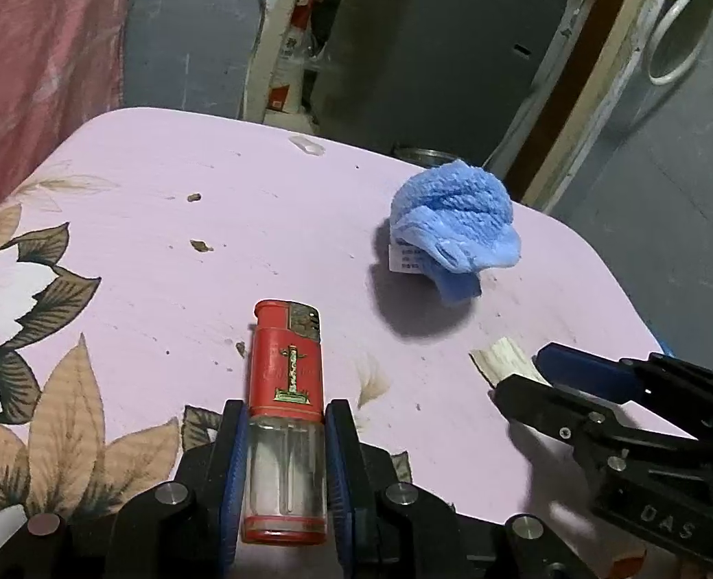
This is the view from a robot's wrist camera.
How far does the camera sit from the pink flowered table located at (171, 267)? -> ~15.8 centimetres.
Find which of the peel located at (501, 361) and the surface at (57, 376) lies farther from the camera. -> The peel located at (501, 361).
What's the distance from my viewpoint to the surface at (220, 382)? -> ~13.1 centimetres.
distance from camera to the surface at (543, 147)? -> ~94.7 centimetres.
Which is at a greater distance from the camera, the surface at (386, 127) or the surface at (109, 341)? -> The surface at (386, 127).
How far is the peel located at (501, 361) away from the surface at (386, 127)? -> ~108.2 centimetres.
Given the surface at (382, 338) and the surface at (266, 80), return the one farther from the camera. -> The surface at (266, 80).
